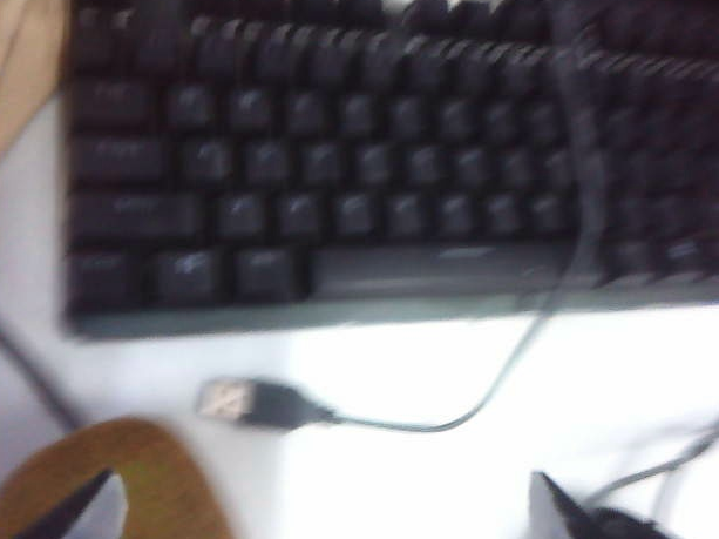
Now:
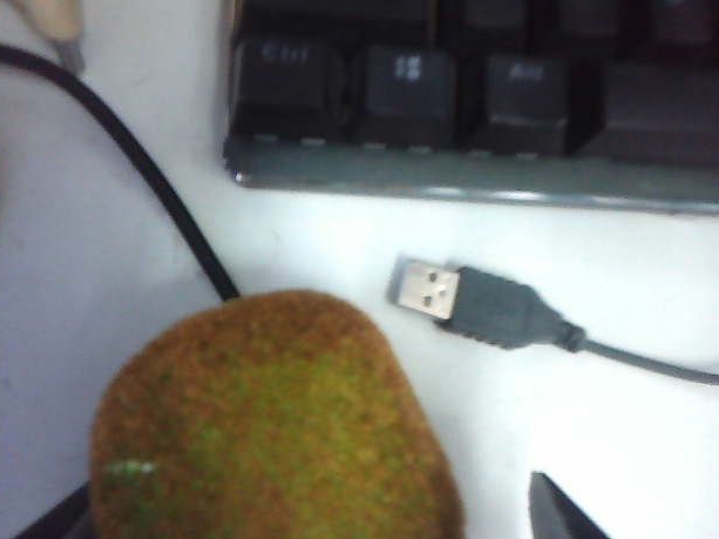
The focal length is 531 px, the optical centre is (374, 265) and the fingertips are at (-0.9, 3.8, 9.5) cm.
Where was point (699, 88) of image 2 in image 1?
[369, 257]
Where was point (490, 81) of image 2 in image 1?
[240, 265]
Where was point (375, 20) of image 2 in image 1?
[161, 237]
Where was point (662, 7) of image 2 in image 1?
[343, 213]
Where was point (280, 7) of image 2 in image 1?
[95, 236]
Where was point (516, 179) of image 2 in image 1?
[275, 317]
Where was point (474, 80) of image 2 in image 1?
[231, 264]
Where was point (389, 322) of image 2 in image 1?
[198, 427]
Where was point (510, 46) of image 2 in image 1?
[254, 241]
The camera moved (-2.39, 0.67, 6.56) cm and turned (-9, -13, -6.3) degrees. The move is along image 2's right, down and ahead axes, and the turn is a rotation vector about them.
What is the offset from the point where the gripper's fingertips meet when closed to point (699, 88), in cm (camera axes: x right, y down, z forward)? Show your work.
In image 1: (369, 257)
Lens distortion: small
Without the rotation = (369, 257) rotated by (9, 13, 6.3) degrees = (498, 178)
Parallax in x = 498 − 699 = -201 px
Pixels from centre = 498 − 374 = 124 px
Depth = (focal length × move right − pixels from centre × move ahead) ÷ parallax = (531 × (-2.39) − 124 × 6.56) ÷ (-201) = (-1269.09 − 813.44) ÷ (-201) = -2082.53 ÷ (-201) = 10.4 cm
Right of the camera = (x − centre x) × depth ÷ focal length = (699 − 374) × 10.4 ÷ 531 = 6.4 cm
Down from the camera = (y − centre y) × depth ÷ focal length = (88 − 265) × 10.4 ÷ 531 = -3.5 cm
Offset = (right, down, depth) − fingertips = (6.4, -3.5, 10.4) − (-0.9, 3.8, 9.5) = (7.3, -7.3, 0.9) cm
Is that point where the fingertips would close? no
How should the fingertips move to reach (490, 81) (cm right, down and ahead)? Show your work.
In image 1: (240, 265)
Lens distortion: small
Without the rotation = (240, 265) rotated by (9, 13, 6.3) degrees = (368, 174)
Parallax in x = 368 − 490 = -122 px
Pixels from centre = 368 − 374 = -6 px
Depth = (focal length × move right − pixels from centre × move ahead) ÷ parallax = (531 × (-2.39) − (-6) × 6.56) ÷ (-122) = (-1269.09 − (-39.36)) ÷ (-122) = -1229.73 ÷ (-122) = 10.1 cm
Right of the camera = (x − centre x) × depth ÷ focal length = (490 − 374) × 10.1 ÷ 531 = 2.2 cm
Down from the camera = (y − centre y) × depth ÷ focal length = (81 − 265) × 10.1 ÷ 531 = -3.5 cm
Offset = (right, down, depth) − fingertips = (2.2, -3.5, 10.1) − (-0.9, 3.8, 9.5) = (3.1, -7.3, 0.6) cm
Is that point where the fingertips would close? no
